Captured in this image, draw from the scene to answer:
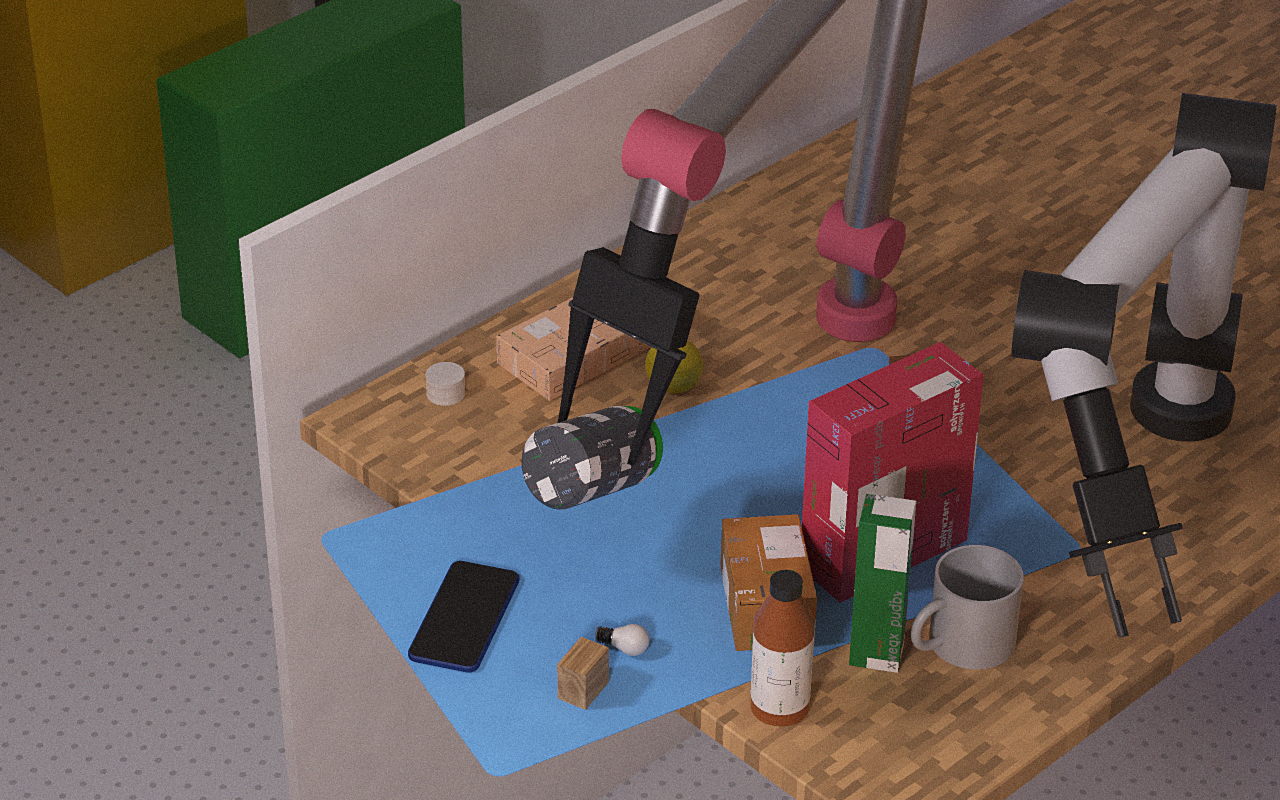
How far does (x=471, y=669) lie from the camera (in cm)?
284.7

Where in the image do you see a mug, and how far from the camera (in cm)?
[973,608], 281.4 cm

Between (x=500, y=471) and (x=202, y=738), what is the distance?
1.190 metres

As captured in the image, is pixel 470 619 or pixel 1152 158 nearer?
pixel 470 619

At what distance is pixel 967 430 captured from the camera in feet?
9.548

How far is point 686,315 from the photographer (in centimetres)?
280.2

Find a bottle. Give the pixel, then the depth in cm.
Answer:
(782, 653), 274.0 cm

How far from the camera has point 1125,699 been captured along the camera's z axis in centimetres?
285.1

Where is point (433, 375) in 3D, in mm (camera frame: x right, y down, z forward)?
(-221, -26, 3175)

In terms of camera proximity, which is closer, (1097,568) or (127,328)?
(1097,568)

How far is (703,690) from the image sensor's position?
2.834 meters

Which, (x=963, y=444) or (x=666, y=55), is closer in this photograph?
(x=963, y=444)

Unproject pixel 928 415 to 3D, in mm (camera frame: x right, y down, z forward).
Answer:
(278, 15, 2859)

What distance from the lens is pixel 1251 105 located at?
2.813 m

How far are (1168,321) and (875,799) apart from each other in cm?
65.8

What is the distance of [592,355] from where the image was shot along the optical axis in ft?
10.491

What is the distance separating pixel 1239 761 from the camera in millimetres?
4098

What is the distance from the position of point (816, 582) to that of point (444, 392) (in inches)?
18.80

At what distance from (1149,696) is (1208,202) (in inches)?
60.21
